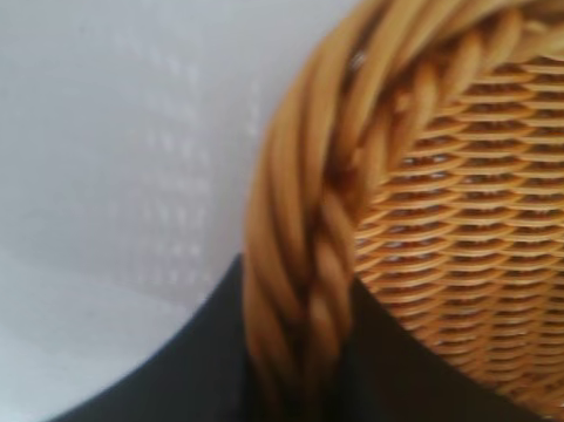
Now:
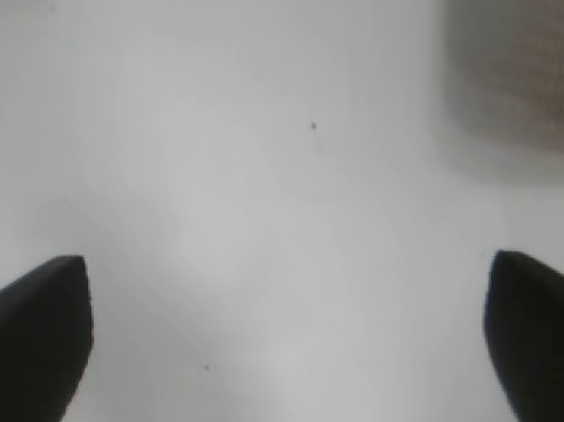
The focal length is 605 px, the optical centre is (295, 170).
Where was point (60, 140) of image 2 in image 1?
out of view
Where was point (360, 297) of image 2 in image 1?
out of view
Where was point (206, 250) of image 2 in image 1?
out of view
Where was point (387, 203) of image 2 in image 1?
out of view
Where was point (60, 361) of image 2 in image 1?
on the gripper
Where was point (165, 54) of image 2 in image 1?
out of view
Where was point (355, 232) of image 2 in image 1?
out of view
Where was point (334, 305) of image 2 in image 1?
out of view
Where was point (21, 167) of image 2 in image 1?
out of view
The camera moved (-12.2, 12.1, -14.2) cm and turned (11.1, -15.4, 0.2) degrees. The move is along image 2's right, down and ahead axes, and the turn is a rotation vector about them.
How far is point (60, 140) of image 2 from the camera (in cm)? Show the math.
Same point in image 1: out of view, so can't triangulate
Estimated depth ~ 32.8 cm
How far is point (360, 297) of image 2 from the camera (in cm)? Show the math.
Same point in image 1: out of view, so can't triangulate
Estimated depth ~ 35.3 cm
